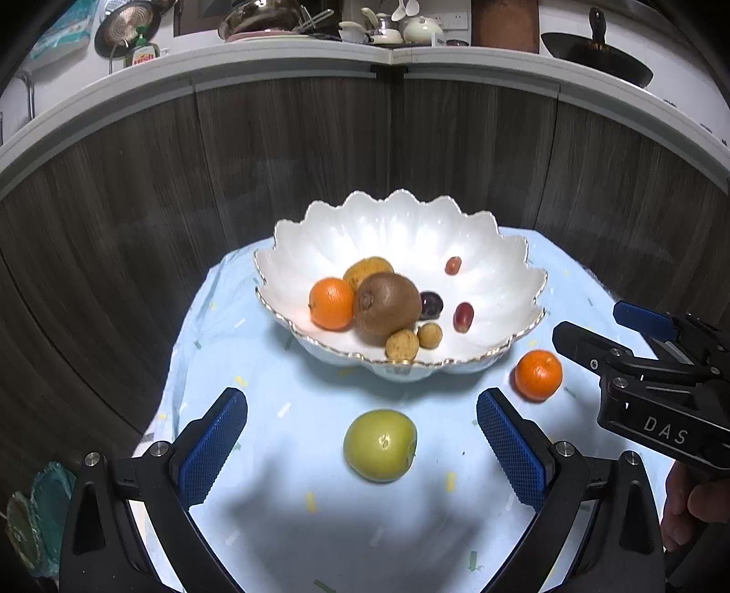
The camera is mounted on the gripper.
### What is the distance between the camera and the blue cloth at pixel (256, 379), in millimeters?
Somewhere near 225 mm.

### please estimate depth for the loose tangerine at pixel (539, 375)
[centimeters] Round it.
It's about 19 cm away.

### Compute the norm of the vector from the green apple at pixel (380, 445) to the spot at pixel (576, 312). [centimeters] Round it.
approx 30 cm

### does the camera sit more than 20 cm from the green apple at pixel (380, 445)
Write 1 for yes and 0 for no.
0

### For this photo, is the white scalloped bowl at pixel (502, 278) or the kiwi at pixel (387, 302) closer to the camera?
The kiwi is nearer.

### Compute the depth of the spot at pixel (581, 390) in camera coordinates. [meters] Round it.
Looks like 0.20 m.

